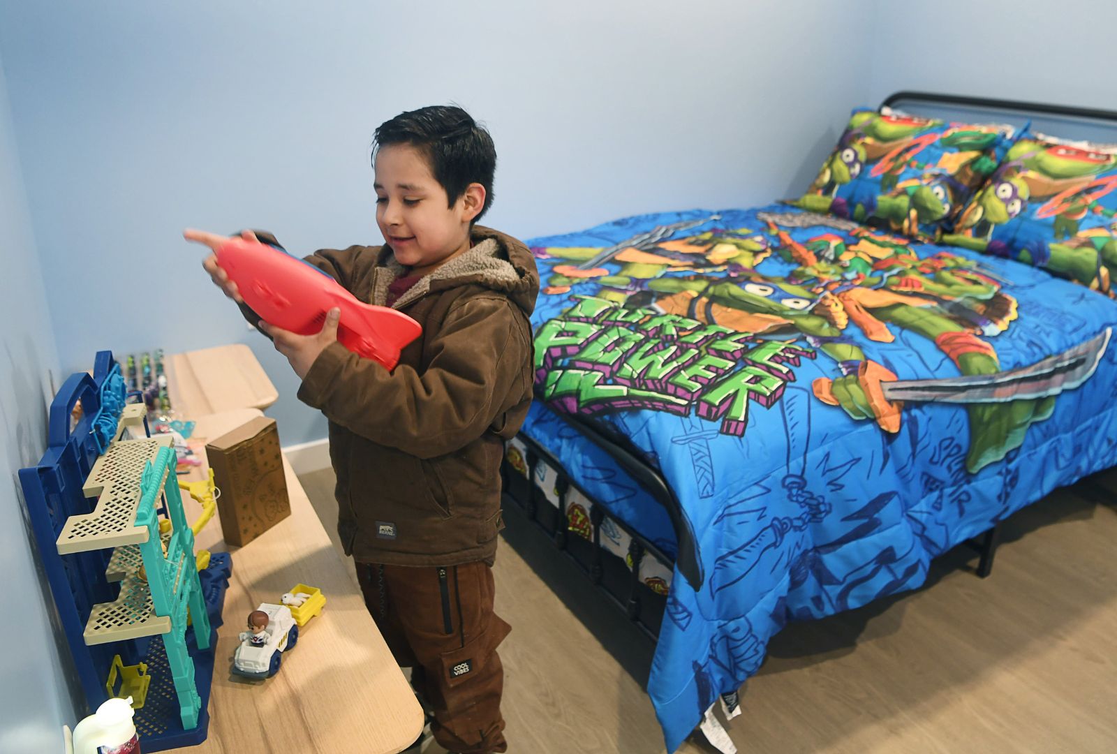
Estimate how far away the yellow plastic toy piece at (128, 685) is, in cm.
90.0
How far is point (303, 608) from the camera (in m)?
1.048
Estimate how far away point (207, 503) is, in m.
1.163
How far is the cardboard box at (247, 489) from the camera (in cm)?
119.6
